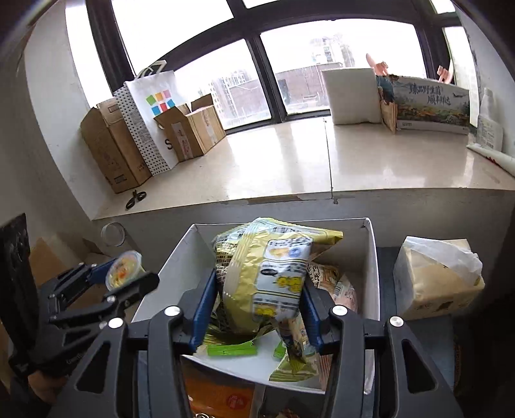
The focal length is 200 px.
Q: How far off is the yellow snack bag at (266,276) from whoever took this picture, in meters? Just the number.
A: 0.094
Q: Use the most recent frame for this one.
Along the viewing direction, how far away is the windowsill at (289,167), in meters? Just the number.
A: 0.377
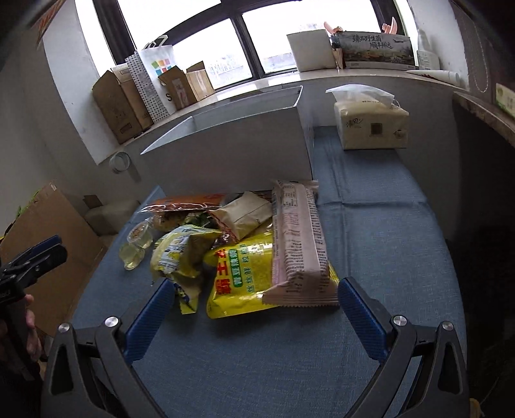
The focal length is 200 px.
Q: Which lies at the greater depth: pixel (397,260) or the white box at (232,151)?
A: white box at (232,151)
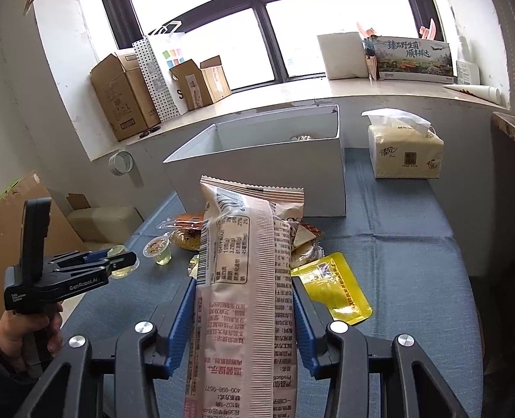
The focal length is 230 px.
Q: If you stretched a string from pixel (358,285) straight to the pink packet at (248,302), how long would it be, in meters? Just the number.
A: 0.180
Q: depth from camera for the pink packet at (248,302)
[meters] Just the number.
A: 0.093
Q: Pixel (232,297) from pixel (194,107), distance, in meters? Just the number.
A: 0.954
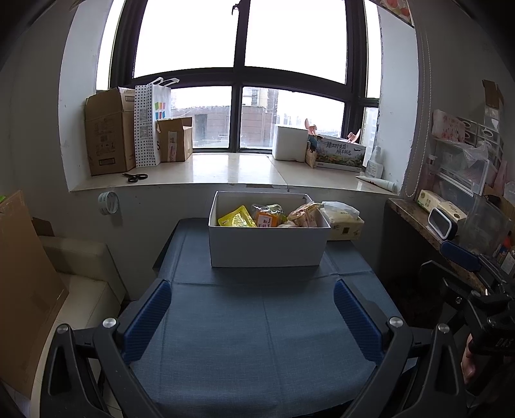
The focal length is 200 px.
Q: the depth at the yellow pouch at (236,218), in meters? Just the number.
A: 0.550
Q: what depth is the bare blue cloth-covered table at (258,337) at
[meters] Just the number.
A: 0.324
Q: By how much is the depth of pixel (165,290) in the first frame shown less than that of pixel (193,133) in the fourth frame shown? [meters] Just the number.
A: 0.773
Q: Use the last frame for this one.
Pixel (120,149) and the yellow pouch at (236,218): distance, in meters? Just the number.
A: 0.632
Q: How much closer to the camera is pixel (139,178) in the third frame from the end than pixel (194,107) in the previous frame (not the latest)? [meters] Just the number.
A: 0.168
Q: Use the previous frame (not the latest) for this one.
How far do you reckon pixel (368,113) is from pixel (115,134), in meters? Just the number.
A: 1.046
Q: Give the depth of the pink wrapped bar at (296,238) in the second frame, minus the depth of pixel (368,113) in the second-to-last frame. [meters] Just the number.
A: -0.195
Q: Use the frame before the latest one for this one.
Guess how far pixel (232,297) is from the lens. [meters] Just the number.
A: 0.093
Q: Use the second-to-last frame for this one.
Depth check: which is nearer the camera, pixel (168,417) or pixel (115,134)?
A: pixel (168,417)
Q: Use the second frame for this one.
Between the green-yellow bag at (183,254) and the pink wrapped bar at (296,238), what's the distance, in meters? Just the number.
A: 0.106
